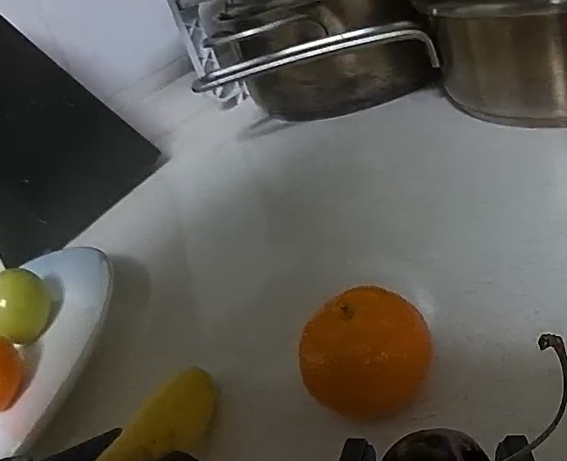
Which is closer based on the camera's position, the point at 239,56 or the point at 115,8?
the point at 239,56

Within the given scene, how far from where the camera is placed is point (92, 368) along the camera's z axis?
0.920 feet

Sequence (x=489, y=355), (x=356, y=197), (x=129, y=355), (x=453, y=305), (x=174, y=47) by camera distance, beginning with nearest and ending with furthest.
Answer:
(x=489, y=355) < (x=453, y=305) < (x=129, y=355) < (x=356, y=197) < (x=174, y=47)

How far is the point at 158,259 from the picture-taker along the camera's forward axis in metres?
0.341

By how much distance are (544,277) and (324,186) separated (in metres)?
0.160

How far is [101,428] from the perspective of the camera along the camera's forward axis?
239 mm

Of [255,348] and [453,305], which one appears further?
[255,348]

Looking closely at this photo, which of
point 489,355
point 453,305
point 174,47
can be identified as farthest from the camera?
point 174,47

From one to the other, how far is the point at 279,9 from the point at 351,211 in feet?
0.579

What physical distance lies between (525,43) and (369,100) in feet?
0.492

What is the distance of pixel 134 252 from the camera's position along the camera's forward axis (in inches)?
14.37

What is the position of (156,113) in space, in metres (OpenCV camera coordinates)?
(-0.139, -0.124, 0.542)

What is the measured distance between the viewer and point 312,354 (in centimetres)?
17.6

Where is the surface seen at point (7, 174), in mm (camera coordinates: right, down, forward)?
(-228, -53, 386)

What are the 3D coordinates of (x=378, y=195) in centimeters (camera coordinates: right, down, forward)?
(5.3, -2.0, 29.7)

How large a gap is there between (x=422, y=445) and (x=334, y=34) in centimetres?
32.1

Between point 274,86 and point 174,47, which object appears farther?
point 174,47

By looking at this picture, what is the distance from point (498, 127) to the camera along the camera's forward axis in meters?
0.312

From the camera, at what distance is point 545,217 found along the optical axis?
22.9 centimetres

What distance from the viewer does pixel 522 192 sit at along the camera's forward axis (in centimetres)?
25.0

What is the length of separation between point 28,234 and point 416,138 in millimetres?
317

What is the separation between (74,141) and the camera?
415 millimetres

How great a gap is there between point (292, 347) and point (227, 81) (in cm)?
20.7
